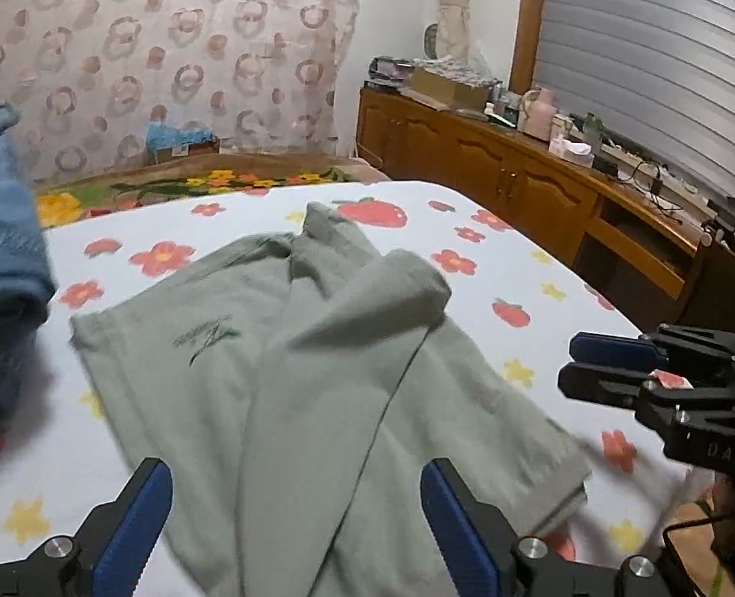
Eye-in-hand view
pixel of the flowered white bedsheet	(506, 288)
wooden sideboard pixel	(506, 182)
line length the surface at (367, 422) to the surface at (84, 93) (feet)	6.4
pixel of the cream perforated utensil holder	Not in this picture
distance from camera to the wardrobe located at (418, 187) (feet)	Not in this picture
